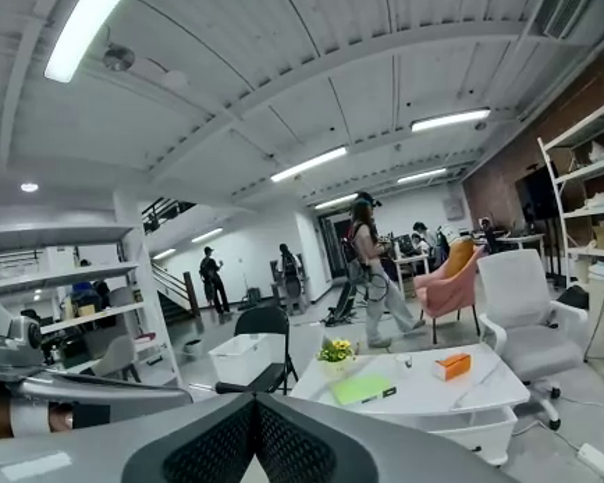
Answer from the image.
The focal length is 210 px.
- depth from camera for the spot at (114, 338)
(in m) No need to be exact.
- Approx. 1.14 metres.
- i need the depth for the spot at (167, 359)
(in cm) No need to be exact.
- Approx. 162 centimetres.
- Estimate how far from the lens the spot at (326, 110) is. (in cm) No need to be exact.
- Approx. 272 centimetres.
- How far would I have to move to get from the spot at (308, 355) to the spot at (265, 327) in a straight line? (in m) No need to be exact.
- Approx. 1.18 metres.
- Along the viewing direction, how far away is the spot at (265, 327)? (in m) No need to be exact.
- Approx. 1.31 metres.
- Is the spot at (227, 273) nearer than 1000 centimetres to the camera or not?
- Yes.
